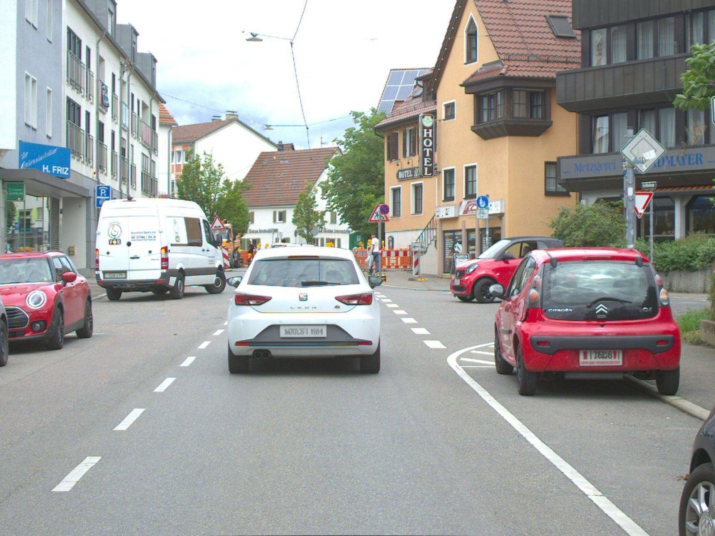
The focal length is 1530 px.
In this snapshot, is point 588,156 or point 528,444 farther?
point 588,156

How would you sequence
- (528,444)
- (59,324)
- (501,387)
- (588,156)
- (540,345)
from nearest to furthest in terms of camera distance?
(528,444) < (540,345) < (501,387) < (59,324) < (588,156)

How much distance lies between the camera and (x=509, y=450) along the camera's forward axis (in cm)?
1142

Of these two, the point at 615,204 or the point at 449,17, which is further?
the point at 449,17

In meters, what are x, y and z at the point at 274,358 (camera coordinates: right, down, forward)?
(-0.90, 0.97, 16.55)

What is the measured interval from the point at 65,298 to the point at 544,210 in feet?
123

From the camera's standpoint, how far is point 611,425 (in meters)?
13.2

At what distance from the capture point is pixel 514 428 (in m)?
12.8

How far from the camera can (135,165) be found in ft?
253

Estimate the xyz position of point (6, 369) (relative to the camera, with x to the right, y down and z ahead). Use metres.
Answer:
(-4.40, 1.26, 19.12)

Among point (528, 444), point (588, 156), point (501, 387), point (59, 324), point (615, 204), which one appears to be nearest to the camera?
point (528, 444)

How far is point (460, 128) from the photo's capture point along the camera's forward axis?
62.7 meters

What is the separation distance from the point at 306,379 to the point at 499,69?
4323 cm

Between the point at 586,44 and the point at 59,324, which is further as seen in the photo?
the point at 586,44

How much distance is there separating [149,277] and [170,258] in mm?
710

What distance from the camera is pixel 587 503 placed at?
9227 mm

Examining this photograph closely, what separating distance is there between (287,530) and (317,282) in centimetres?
843

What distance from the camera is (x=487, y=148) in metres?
60.3

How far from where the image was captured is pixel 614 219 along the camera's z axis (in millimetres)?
45772

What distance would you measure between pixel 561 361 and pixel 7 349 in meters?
7.51

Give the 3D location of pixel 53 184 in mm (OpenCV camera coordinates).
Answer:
(-8859, -2417, 44476)

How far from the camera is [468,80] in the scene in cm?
6197

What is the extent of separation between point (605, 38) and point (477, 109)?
10.7 m
